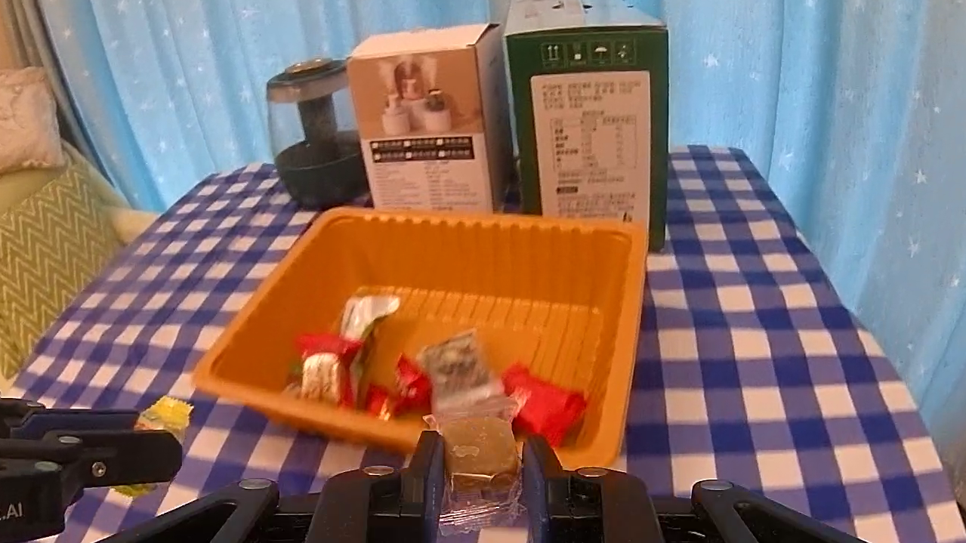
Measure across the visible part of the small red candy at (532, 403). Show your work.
Actual size ≈ 4.9 cm
Edges: (504, 390), (575, 424)
Apparent size = √((575 − 504)² + (424 − 390)²) = 79 px
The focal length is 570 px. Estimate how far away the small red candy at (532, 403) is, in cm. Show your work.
Distance from the camera = focal length × actual size ÷ apparent size = 570 × 4.9 ÷ 79 = 35.4 cm
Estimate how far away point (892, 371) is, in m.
0.35
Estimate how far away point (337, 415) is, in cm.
30.6
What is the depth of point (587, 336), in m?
0.42
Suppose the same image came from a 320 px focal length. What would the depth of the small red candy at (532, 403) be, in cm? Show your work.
Distance from the camera = focal length × actual size ÷ apparent size = 320 × 4.9 ÷ 79 = 19.8 cm
